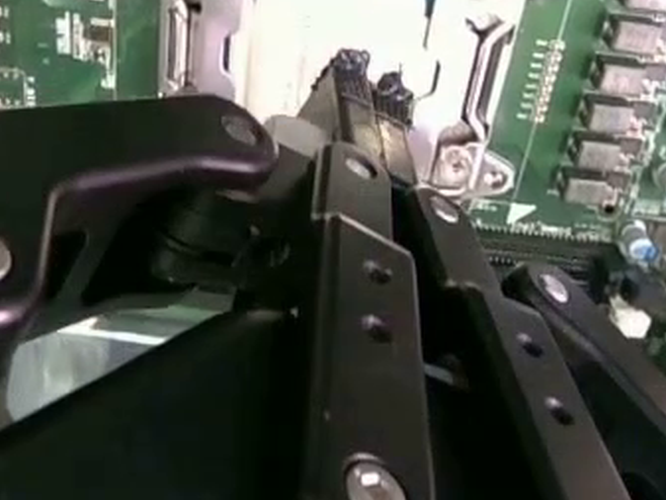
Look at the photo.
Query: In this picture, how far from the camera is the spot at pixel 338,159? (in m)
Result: 0.118
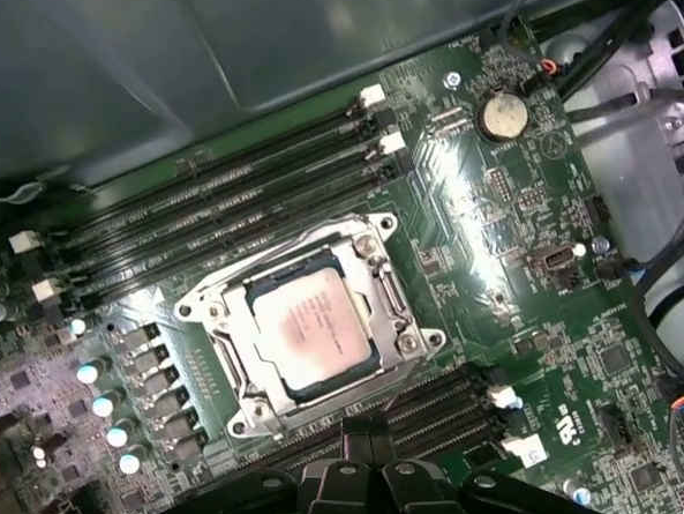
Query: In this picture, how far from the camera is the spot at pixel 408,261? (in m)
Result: 0.202
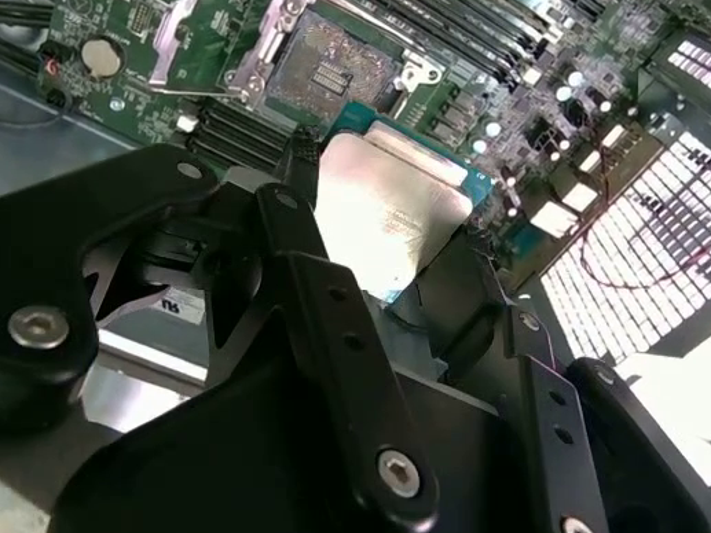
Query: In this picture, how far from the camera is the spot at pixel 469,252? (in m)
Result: 0.143
